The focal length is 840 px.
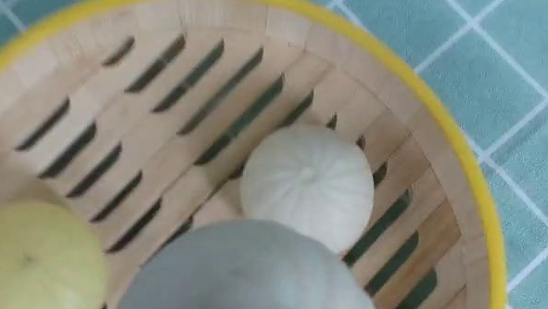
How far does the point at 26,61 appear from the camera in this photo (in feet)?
1.094

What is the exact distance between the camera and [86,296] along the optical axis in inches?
12.37

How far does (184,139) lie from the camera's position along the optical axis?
35.6 cm

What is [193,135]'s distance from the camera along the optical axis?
1.172 ft

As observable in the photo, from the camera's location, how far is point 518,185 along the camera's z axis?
0.386 metres

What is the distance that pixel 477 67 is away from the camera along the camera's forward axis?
0.398m

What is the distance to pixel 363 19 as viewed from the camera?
0.400 meters

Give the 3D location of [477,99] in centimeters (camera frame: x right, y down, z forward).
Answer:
(9.3, -2.5, 39.4)

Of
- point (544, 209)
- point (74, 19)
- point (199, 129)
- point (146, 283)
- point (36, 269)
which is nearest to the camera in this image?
point (146, 283)

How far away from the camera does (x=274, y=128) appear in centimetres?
35.9

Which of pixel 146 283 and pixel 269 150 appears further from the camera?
pixel 269 150

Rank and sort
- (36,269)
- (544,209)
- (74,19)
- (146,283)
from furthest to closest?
(544,209) → (74,19) → (36,269) → (146,283)

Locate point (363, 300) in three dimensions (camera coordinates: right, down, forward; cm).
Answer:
(1.4, 2.3, 13.1)

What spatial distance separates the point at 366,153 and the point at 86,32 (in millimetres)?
126

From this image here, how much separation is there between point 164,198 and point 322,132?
7.2 centimetres

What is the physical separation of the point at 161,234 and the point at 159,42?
83mm

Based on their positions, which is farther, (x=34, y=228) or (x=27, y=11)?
(x=27, y=11)

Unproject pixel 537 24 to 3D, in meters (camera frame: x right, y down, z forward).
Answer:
(0.123, -0.061, 0.405)

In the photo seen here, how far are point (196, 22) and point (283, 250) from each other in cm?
24.7

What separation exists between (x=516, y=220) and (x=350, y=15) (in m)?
0.120

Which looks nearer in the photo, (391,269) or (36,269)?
(36,269)

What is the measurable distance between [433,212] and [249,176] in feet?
0.249

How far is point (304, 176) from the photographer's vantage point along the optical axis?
32.3 cm
